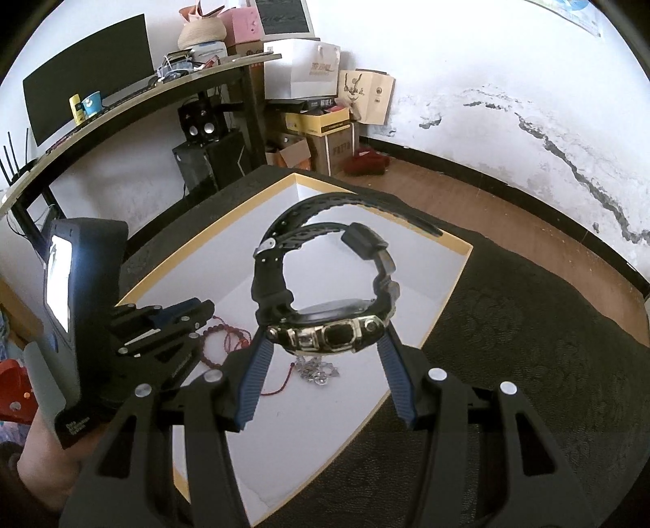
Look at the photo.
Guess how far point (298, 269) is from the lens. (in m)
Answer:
0.338 m
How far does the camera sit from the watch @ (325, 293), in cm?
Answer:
31.1 cm
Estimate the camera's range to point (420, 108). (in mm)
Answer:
1178 mm
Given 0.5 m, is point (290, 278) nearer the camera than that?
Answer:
Yes
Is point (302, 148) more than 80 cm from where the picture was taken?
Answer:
Yes
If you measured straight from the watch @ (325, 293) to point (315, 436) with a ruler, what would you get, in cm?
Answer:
17.1 cm
